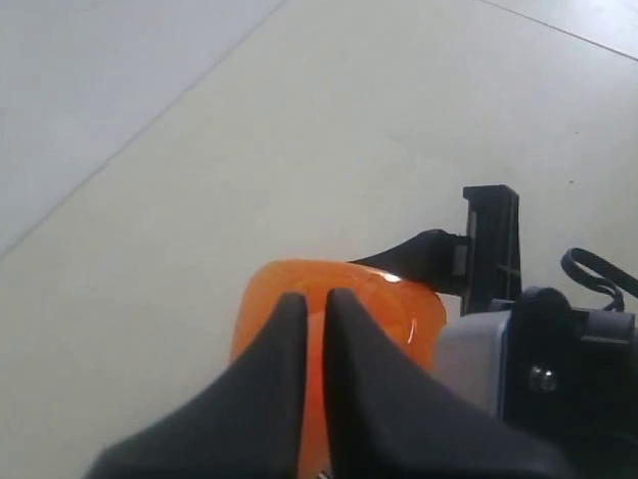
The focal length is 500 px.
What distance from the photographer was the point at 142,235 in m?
0.450

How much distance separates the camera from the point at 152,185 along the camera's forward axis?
47.5 centimetres

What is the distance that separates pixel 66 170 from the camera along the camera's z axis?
0.465 metres

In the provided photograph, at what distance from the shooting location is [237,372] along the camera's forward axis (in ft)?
0.263

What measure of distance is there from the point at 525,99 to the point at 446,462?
54.1 centimetres

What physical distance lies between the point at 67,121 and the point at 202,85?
15.2 centimetres

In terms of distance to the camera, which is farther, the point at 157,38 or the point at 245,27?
the point at 245,27

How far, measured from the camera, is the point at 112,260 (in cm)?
43.8

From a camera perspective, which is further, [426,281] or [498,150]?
[498,150]

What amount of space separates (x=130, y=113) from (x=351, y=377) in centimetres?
48.0

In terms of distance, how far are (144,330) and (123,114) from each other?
216 millimetres

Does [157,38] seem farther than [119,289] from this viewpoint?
Yes

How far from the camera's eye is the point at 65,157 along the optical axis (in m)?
0.457

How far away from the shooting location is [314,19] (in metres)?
0.586

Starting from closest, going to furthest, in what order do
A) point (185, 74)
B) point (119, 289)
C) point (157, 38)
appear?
point (119, 289), point (157, 38), point (185, 74)

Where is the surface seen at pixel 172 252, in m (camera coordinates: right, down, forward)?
(-0.129, 0.011, 0.443)

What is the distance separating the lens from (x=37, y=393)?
0.386 metres

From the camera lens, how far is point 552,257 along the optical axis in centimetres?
44.0

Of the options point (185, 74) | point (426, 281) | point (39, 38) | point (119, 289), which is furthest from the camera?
point (185, 74)

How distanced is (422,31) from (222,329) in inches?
15.97

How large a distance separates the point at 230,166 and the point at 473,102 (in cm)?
26.0

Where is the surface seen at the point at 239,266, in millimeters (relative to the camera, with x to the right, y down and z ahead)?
(-69, 23, 437)

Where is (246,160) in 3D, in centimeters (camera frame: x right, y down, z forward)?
(-7.1, -7.8, 49.0)
